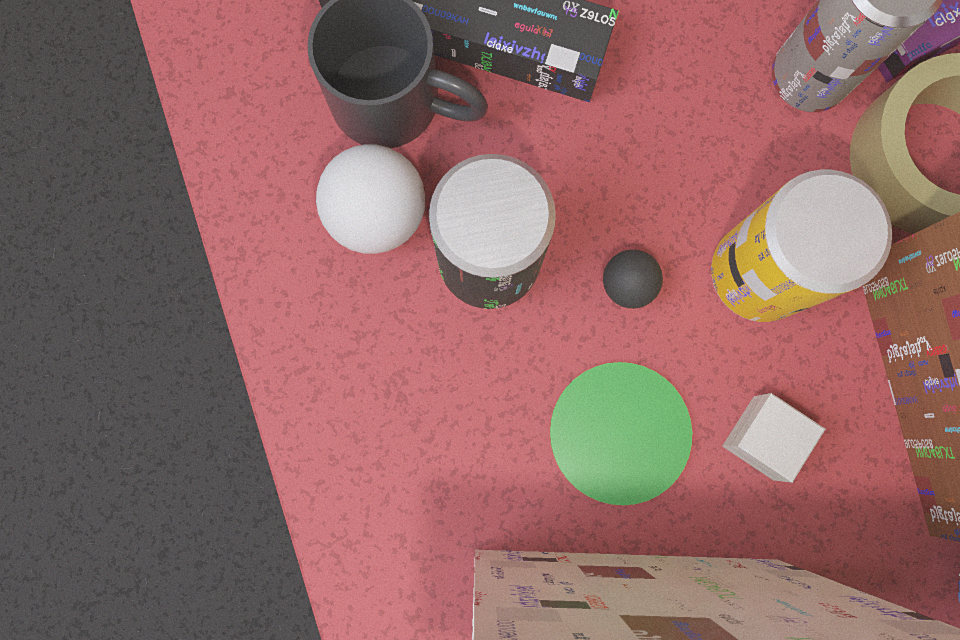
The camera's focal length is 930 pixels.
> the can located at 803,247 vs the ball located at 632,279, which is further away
The ball
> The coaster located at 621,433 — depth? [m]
0.585 m
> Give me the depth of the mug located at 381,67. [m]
0.616 m
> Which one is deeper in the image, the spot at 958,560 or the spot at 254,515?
The spot at 254,515
